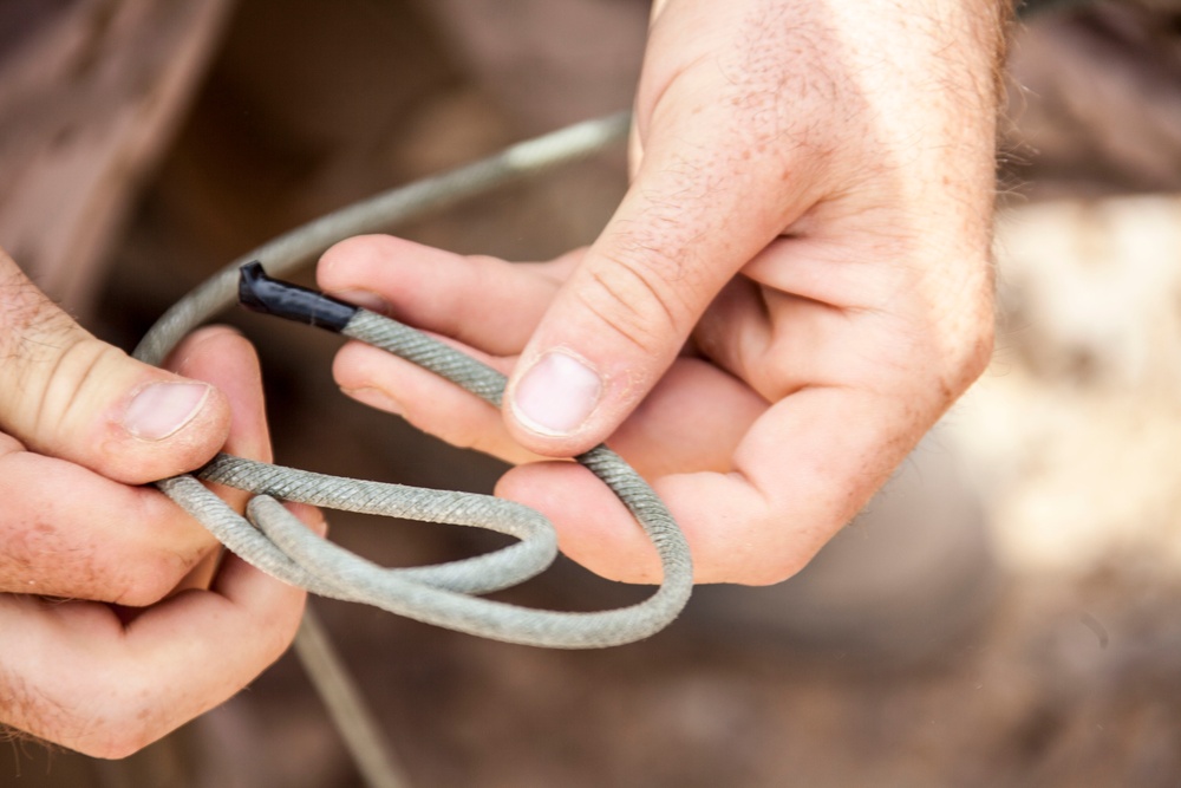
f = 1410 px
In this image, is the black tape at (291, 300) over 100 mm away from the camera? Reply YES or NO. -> YES
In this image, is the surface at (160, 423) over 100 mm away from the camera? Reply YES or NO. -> YES
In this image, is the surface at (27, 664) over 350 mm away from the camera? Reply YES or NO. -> NO
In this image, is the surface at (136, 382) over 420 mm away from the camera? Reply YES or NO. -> NO
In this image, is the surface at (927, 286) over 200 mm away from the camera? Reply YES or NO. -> YES
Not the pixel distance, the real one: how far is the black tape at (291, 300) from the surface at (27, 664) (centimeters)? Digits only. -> 8.1
